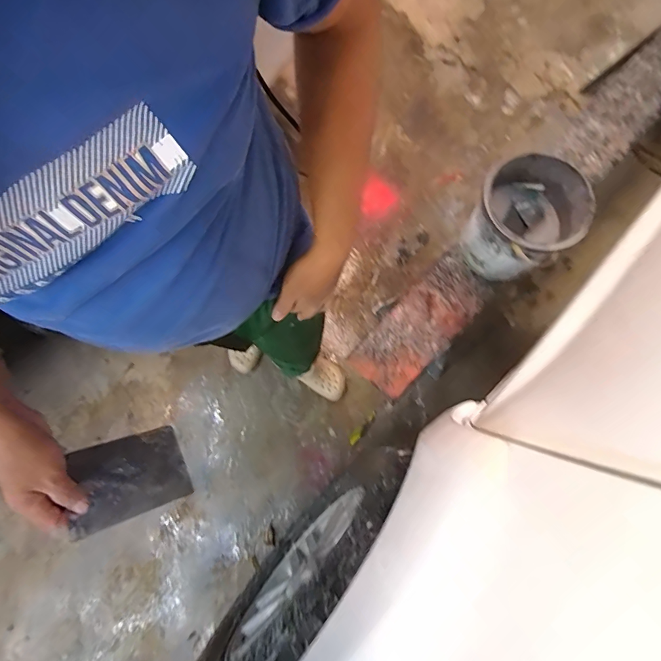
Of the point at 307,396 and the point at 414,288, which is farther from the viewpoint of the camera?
the point at 307,396

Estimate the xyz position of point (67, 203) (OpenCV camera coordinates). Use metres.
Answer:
(-0.151, -0.073, 0.226)

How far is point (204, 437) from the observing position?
138.3 cm

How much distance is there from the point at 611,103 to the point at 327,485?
1519mm

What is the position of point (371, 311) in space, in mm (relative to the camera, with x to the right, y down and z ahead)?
(153, -70, 1477)

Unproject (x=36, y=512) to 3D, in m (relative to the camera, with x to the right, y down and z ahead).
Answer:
(-0.312, 0.193, 0.420)

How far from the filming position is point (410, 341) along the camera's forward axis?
3.375 feet

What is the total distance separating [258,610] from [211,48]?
1.161 metres

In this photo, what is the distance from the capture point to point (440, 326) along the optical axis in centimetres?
102.7

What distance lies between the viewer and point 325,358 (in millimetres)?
1408

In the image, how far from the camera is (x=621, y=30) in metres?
1.719

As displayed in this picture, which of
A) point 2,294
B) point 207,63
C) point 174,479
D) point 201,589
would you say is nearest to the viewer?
point 207,63

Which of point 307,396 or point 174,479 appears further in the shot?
point 307,396

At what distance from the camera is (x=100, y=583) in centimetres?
129.5

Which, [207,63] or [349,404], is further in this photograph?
[349,404]

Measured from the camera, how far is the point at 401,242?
5.091ft

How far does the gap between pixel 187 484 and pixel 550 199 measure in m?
1.030

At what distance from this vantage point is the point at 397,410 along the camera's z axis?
1399mm

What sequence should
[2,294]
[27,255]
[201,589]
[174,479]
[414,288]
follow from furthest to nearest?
[201,589]
[414,288]
[174,479]
[2,294]
[27,255]

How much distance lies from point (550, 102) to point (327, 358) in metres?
1.451

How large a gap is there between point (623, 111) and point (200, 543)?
6.310 ft

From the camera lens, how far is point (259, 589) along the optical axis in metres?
1.104

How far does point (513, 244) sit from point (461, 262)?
233 millimetres
